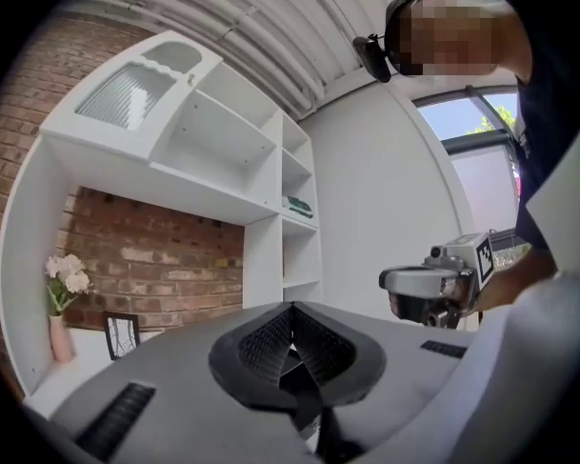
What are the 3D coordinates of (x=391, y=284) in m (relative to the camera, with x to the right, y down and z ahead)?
(0.125, 0.065, 0.150)

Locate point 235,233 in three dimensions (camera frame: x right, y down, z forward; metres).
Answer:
(-0.280, 0.011, 0.716)

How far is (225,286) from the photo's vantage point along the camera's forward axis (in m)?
0.623

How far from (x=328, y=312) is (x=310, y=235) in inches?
26.34

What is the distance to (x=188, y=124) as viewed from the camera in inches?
16.40

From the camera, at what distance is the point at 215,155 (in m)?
0.600

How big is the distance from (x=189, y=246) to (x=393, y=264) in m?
1.056

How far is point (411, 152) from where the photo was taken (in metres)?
0.730

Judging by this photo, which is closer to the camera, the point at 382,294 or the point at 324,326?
the point at 324,326

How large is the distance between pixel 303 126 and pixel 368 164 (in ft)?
3.284

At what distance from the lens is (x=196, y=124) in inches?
16.83

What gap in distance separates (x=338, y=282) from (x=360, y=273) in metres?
0.159

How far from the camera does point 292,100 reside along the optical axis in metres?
1.139

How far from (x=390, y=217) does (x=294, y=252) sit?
633mm

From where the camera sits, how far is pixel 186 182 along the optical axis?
0.977 ft

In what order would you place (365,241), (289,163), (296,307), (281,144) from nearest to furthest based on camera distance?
(296,307) < (281,144) < (289,163) < (365,241)

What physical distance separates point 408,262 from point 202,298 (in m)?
1.065

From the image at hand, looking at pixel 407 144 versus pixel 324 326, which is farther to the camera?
pixel 407 144

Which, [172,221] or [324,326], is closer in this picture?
[324,326]

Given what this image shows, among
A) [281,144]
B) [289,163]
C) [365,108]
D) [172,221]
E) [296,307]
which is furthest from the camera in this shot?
[365,108]

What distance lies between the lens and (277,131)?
62.9cm

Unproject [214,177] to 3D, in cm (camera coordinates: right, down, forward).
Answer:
(-34.5, -24.7, 59.0)

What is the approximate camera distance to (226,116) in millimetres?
423
